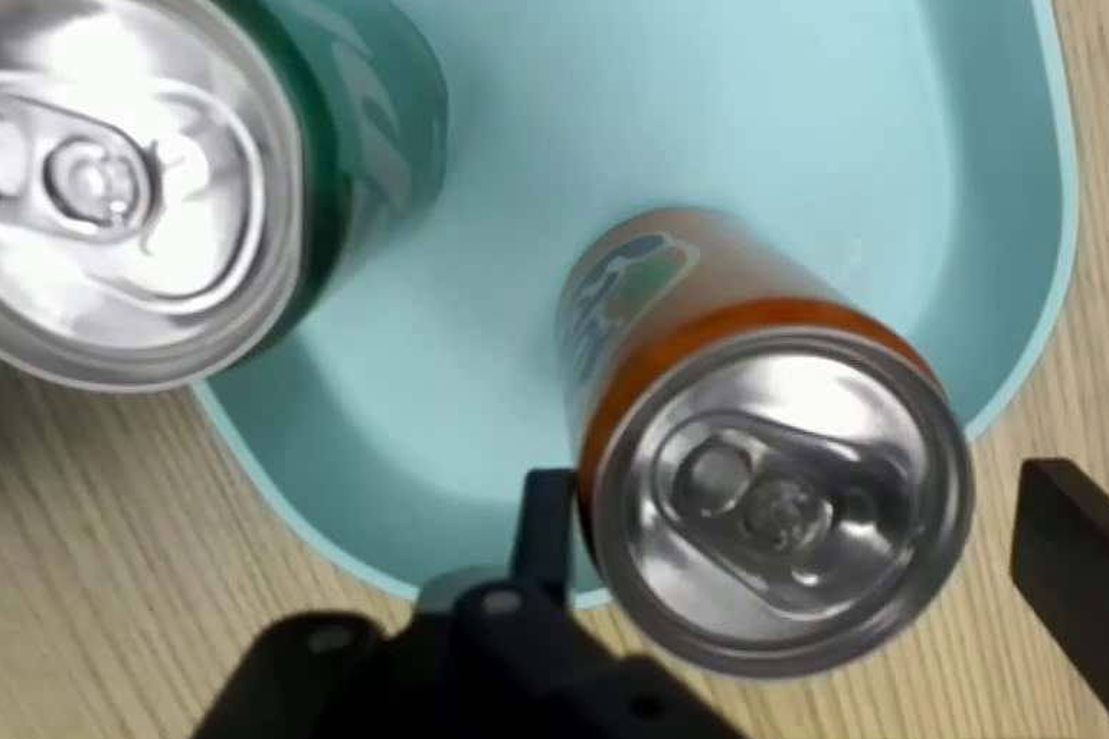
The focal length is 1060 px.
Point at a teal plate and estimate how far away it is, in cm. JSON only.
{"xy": [759, 56], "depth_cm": 23.1}
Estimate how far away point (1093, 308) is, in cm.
25.4
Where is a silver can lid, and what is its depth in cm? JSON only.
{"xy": [785, 474], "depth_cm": 14.6}
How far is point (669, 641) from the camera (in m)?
0.150
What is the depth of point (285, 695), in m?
0.104
